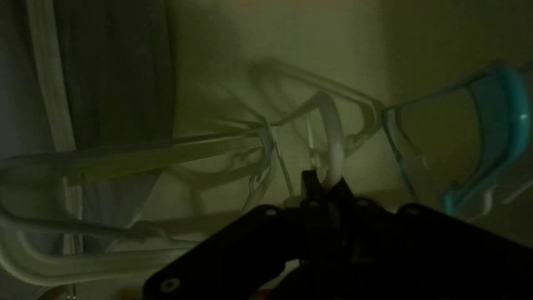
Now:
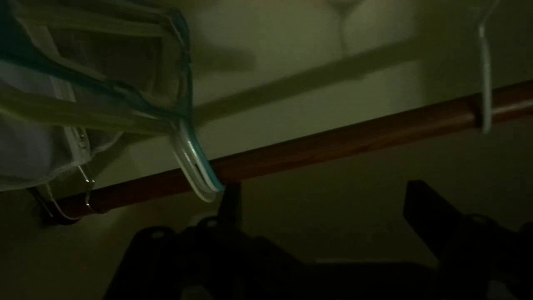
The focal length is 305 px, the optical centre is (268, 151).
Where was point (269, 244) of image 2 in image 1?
on the gripper
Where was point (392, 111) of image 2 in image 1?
hidden
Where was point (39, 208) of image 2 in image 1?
out of view
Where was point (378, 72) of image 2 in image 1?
hidden
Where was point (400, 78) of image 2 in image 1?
hidden
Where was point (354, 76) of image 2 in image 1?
hidden
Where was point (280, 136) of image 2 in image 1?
hidden
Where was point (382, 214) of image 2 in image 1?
out of view
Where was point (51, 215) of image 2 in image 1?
out of view
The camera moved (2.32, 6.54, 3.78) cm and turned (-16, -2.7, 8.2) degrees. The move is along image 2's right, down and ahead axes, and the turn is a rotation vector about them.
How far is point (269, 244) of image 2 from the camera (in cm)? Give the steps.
Match in image 1: it moves with the camera, so can't triangulate
Depth ≈ 9.4 cm
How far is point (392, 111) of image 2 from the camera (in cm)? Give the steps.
Match in image 1: hidden, so can't triangulate
Depth ≈ 56.7 cm
